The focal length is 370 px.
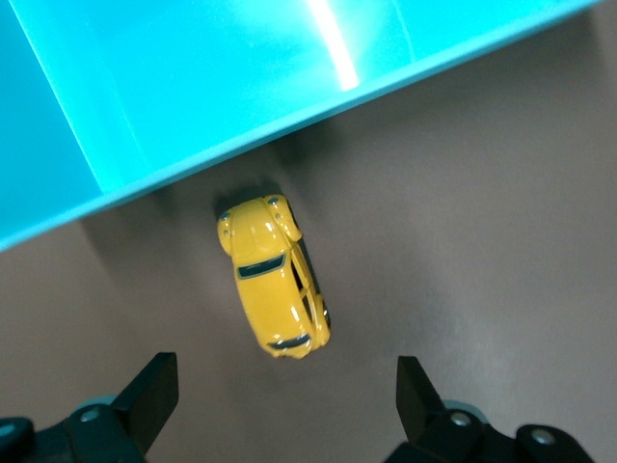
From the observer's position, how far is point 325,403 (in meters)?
0.263

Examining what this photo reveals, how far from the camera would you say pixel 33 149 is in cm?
20.0

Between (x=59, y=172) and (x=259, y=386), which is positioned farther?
(x=259, y=386)

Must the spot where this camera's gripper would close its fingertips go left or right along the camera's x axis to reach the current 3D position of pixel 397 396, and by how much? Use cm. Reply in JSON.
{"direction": "right", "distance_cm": 4.4}

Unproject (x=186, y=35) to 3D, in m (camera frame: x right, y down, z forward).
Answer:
(-0.074, -0.119, 0.220)

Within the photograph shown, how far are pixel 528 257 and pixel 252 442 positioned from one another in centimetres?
23.0

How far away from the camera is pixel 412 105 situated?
21.9cm

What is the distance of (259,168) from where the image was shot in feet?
0.764

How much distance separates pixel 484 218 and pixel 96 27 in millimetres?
262

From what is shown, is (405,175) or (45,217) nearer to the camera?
(45,217)

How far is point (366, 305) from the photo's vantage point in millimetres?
246

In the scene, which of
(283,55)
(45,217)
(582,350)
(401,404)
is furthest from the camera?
(582,350)

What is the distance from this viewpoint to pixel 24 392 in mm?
276

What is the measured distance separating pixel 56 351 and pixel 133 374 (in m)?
0.058

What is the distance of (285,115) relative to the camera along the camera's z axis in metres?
0.226

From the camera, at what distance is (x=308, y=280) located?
231 millimetres

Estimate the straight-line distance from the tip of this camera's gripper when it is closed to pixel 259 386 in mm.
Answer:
111

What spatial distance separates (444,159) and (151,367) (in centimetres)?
18.9

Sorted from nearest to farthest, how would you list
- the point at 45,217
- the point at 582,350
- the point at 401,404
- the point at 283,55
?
the point at 401,404 → the point at 45,217 → the point at 283,55 → the point at 582,350

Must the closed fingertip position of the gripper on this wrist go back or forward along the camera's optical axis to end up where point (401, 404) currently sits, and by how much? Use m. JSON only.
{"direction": "back", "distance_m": 0.022}

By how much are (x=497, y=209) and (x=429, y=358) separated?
10.7 cm

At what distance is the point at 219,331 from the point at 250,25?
19.5cm

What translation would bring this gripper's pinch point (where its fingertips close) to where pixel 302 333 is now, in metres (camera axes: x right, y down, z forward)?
(0.005, -0.004, 0.060)

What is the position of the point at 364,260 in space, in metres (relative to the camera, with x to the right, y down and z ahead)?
(0.034, 0.016, 0.240)

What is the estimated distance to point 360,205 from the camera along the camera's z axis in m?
0.233

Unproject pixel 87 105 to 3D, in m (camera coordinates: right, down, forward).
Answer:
(-0.140, -0.081, 0.231)

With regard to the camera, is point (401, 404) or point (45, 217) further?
point (45, 217)
